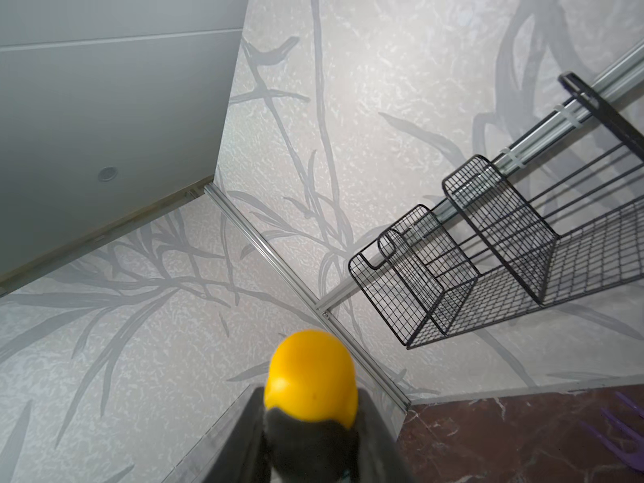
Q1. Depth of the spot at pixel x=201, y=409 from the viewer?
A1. 25.7 inches.

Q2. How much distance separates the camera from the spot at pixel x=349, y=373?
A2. 2.8 inches.

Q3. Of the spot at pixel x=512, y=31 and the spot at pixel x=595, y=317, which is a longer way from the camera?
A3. The spot at pixel x=595, y=317.

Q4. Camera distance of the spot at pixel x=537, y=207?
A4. 17.6 inches.

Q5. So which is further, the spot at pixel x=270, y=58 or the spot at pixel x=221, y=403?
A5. The spot at pixel x=221, y=403.

